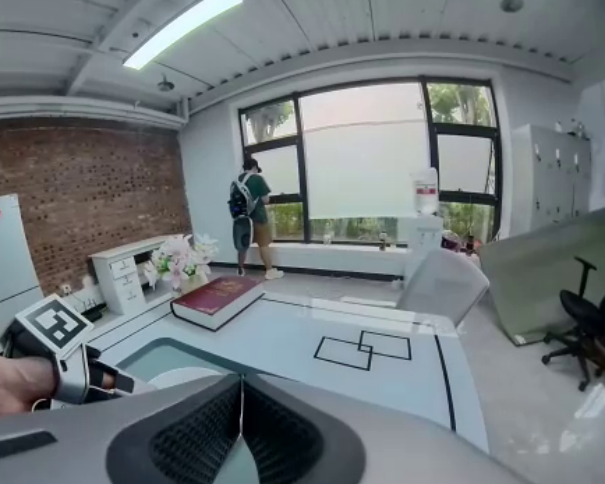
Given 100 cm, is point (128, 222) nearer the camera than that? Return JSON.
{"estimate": false}
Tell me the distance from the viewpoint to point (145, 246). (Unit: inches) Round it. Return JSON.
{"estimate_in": 83}
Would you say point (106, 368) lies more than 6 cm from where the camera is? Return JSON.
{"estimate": true}
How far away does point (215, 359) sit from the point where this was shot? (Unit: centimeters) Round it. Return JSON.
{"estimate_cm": 31}
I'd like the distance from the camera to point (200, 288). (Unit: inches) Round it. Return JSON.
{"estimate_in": 21}
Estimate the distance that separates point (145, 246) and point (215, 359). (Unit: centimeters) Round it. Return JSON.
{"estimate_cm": 250}
